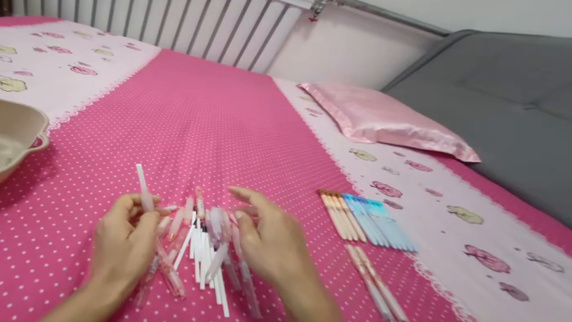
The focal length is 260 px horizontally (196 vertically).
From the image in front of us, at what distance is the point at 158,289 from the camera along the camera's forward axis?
24.9cm

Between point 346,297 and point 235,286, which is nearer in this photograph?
point 235,286

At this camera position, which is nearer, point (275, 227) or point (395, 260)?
point (275, 227)

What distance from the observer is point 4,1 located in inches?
37.02

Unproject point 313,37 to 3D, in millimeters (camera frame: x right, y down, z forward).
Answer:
(136, -947, 1639)

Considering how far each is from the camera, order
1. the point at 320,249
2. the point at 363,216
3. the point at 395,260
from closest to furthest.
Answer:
the point at 320,249
the point at 395,260
the point at 363,216

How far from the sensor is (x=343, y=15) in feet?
5.157

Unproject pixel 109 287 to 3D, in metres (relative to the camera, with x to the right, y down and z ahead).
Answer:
(-0.133, 0.133, 0.170)

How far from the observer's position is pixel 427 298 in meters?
0.469

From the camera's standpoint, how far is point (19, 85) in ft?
1.329

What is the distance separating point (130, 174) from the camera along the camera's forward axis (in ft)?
1.187

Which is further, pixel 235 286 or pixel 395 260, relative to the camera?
pixel 395 260

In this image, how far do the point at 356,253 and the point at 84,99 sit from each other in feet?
2.218

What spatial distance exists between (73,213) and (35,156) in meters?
0.149

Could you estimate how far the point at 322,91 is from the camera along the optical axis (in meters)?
1.473

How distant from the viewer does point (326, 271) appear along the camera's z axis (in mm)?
405

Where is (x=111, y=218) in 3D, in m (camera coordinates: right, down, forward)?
(-0.155, 0.072, 0.202)

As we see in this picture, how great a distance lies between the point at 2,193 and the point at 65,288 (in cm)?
17.7

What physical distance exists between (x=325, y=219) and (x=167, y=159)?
1.037ft

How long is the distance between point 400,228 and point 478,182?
0.667 meters

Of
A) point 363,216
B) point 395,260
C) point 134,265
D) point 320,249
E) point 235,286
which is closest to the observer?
point 134,265

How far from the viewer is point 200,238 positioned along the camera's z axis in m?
0.334

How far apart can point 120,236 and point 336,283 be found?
0.306 m
